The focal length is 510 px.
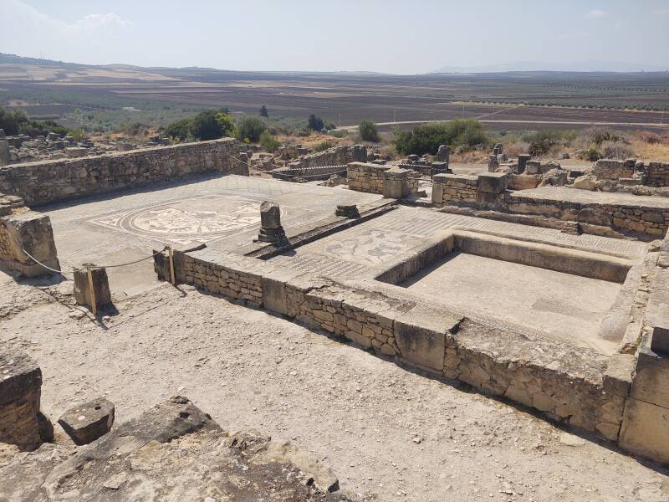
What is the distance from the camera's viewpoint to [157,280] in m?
9.00

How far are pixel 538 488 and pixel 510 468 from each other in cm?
29

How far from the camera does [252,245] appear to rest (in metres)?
9.91

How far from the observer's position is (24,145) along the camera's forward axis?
30812 mm

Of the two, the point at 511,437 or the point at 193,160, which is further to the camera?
the point at 193,160

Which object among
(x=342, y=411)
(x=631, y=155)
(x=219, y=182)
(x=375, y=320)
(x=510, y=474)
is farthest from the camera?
(x=631, y=155)

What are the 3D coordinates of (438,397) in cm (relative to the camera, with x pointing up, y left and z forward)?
(-155, -110, 542)

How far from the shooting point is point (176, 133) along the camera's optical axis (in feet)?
134

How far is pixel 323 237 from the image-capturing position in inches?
425

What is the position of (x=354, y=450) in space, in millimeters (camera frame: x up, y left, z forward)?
(-1815, -186, 4664)

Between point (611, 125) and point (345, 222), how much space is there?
166ft

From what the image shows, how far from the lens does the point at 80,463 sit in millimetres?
3246

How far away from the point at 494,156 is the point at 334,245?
15638mm

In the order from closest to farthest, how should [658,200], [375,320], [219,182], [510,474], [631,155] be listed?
[510,474] → [375,320] → [658,200] → [219,182] → [631,155]

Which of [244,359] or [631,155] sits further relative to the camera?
[631,155]

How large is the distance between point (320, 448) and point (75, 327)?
4377 millimetres

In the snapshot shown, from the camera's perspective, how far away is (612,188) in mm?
13227

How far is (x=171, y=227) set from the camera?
11680 mm

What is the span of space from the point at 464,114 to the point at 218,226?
237 feet

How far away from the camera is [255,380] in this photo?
587 cm

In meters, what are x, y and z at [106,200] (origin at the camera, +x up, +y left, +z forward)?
(1.41, 6.35, 14.27)

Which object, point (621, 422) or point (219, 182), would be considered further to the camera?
point (219, 182)

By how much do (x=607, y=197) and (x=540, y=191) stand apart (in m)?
1.49
